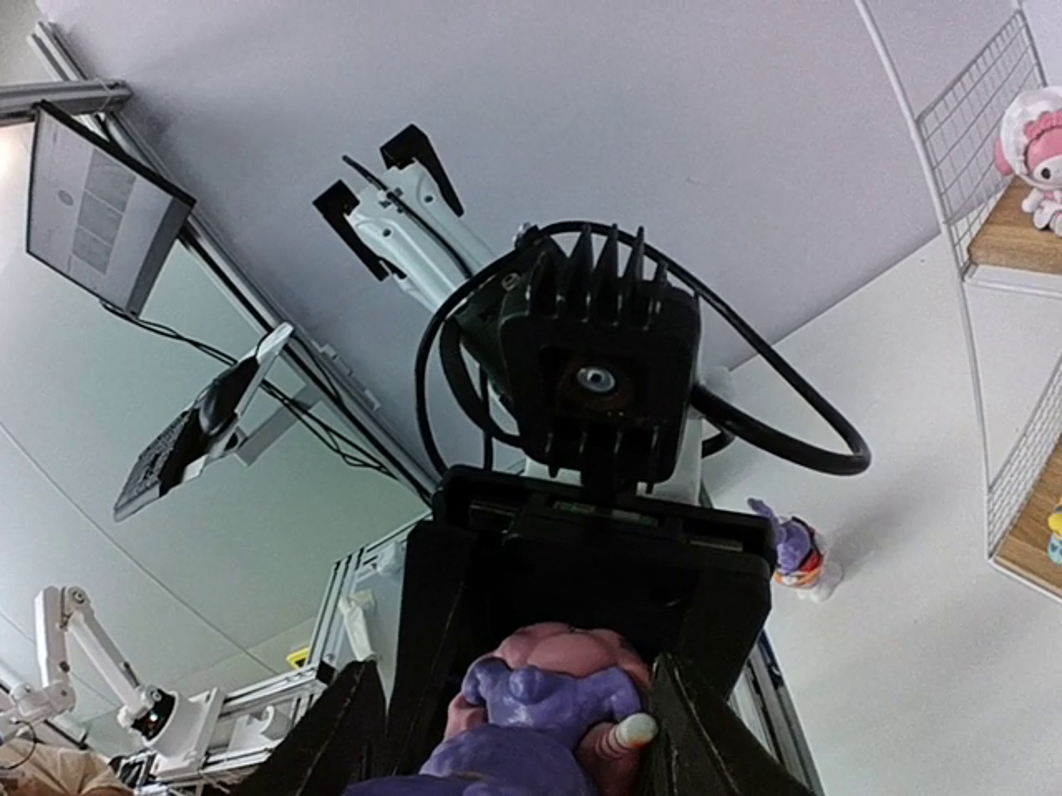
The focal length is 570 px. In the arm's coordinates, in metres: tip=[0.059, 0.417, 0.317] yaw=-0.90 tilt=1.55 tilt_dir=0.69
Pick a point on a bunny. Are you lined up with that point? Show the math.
Bunny: at (548, 697)
Going straight down, the gripper lands at: (586, 738)
Error right in the picture ≈ -0.005 m
Error up in the picture ≈ 0.010 m
Picture right, in the arm's axes = (cos(yaw), sin(yaw)) = (cos(-0.90), sin(-0.90)) = (0.622, -0.783)
Picture up, in the arm's axes = (-sin(yaw), cos(yaw)) = (0.783, 0.622)
Move = error right · picture right + error up · picture up = -0.005 · (0.622, -0.783) + 0.010 · (0.783, 0.622) = (0.005, 0.010) m
Goal = tip + move = (0.059, 0.417) + (0.005, 0.010) = (0.064, 0.427) m
Length of the move = √(0.005² + 0.010²) = 0.011 m
Lined up (within 0.02 m)? 0.011 < 0.02, so yes
